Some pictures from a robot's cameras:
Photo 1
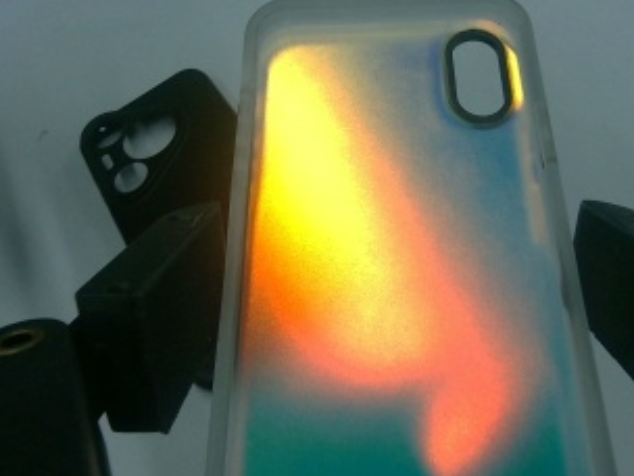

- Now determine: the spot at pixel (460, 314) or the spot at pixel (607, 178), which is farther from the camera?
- the spot at pixel (607, 178)
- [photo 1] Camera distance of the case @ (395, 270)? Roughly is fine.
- ~81 millimetres
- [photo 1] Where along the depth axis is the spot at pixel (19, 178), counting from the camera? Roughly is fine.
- ~267 millimetres
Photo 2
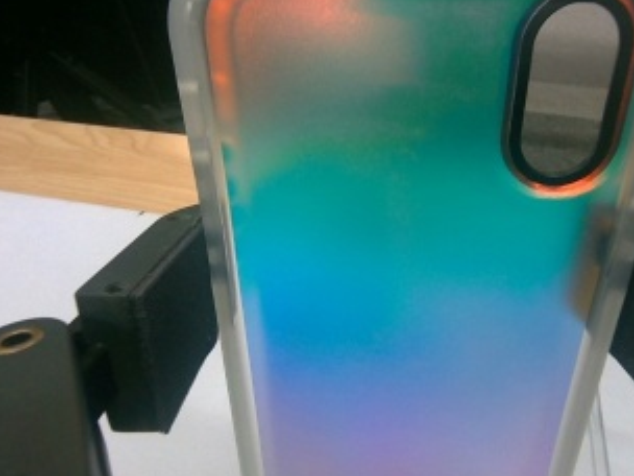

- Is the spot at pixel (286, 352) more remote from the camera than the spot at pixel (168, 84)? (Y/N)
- N
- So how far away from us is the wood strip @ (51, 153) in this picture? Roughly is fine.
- ~419 millimetres
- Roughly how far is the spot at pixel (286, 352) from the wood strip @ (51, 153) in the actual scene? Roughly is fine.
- ~408 millimetres
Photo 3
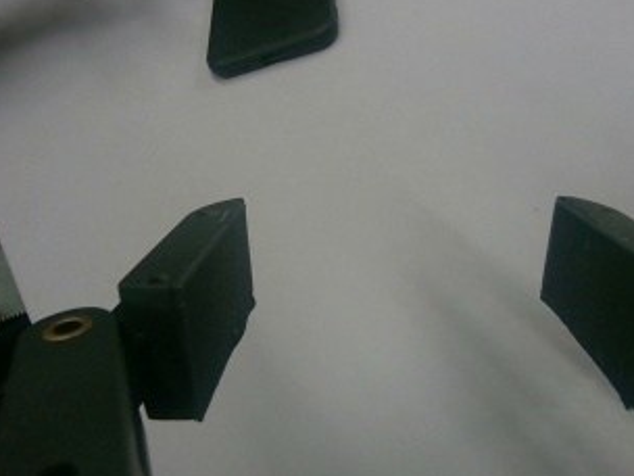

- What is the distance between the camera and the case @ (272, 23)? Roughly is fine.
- ~260 millimetres
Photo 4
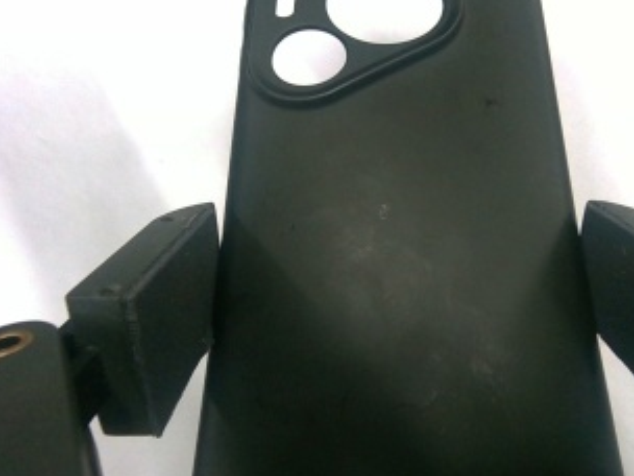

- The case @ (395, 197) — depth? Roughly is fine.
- ~86 millimetres
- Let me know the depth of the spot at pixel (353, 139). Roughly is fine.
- ~91 millimetres
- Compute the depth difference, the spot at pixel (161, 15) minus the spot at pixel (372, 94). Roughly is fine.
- ~114 millimetres
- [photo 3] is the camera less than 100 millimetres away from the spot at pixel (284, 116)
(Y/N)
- N
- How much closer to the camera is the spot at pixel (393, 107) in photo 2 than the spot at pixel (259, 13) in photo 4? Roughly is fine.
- 37 millimetres
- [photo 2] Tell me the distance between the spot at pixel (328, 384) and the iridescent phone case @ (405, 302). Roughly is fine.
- ~25 millimetres
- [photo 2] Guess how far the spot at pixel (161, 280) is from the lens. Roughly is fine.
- ~77 millimetres
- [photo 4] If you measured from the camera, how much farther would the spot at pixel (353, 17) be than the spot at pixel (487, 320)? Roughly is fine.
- ~109 millimetres
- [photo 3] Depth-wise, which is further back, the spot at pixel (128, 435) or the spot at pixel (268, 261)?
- the spot at pixel (268, 261)
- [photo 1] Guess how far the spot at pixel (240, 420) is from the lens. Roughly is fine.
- ~76 millimetres
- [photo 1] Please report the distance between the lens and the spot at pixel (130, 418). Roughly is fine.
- ~74 millimetres
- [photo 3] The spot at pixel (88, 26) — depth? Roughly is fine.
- ~354 millimetres
